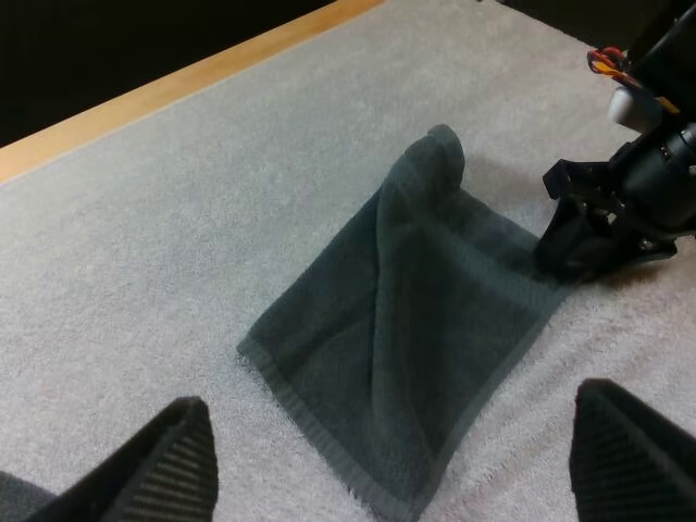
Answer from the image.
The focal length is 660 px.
How much further from the lens than the point at [384, 499] is the point at [531, 297]? Answer in m. Return JSON.
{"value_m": 0.091}
How much further from the lens than the point at [661, 88] is the point at [154, 401]? Answer in m. Return JSON.
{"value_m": 0.076}
Need depth of the point at [648, 385] from the camera. Answer in m. Return JSON.
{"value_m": 0.453}
Give the 3D distance separating the point at [154, 401] and the point at [139, 392]. Answer in m. Return JSON.
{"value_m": 0.015}
Along the viewing direction, how far away is the point at [139, 392]? Answer in m. Return JSON.
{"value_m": 0.465}
Let me know the depth of the point at [647, 499]. Answer in m. Return JSON.
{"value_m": 0.080}
Can you measure the point at [648, 385] to the point at [531, 297]? Answer in m. Return JSON.
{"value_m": 0.100}
